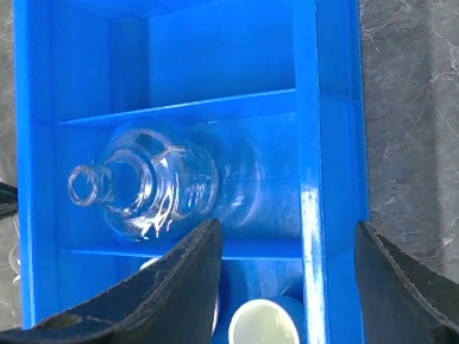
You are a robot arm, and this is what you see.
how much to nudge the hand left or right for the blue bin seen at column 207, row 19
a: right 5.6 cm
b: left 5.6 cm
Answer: b
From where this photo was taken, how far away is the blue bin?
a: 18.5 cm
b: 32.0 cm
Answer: b
